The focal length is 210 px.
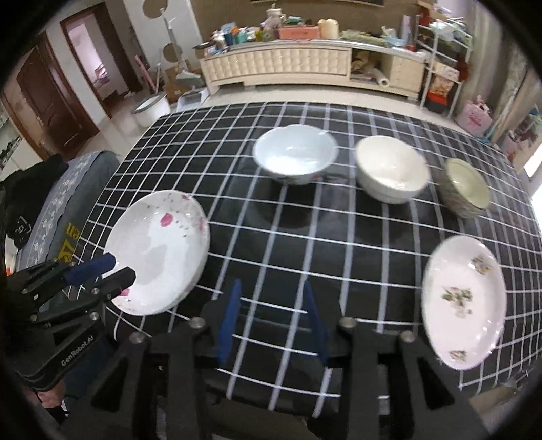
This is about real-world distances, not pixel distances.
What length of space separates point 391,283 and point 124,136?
2.22m

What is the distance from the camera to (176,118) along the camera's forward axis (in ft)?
1.60

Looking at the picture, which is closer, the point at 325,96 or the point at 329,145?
the point at 329,145

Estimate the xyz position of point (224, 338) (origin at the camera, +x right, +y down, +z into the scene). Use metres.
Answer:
(-0.020, 0.047, 0.079)

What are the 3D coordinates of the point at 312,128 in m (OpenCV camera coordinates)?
(0.063, -0.156, 0.289)

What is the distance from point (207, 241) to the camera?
23.9cm

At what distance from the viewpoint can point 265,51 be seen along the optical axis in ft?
3.55

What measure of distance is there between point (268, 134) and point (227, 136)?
14.3 centimetres

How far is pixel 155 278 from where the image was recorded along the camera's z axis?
24.6cm

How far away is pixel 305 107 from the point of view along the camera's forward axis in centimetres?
41.8

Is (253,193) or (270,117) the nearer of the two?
(253,193)

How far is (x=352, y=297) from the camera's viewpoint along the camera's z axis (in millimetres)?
221

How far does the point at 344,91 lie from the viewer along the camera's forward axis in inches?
48.65

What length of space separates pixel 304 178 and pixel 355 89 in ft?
5.11

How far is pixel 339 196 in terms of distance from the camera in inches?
11.33

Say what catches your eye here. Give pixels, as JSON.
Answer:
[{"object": "green-sprigged plate", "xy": [464, 301]}]

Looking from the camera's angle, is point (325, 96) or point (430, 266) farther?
point (325, 96)

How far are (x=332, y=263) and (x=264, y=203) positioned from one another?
0.13 metres
